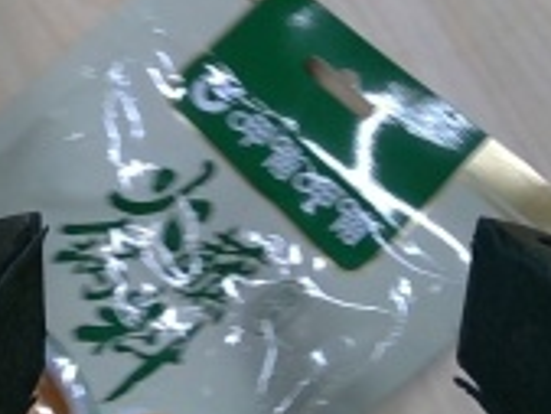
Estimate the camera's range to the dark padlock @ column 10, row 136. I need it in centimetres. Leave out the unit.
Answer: Not visible
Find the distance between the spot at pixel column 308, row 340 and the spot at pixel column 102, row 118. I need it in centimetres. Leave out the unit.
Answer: 8.3
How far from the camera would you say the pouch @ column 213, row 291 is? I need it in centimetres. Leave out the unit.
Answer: 17.8
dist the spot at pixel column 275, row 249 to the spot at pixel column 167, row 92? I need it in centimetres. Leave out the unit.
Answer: 5.4
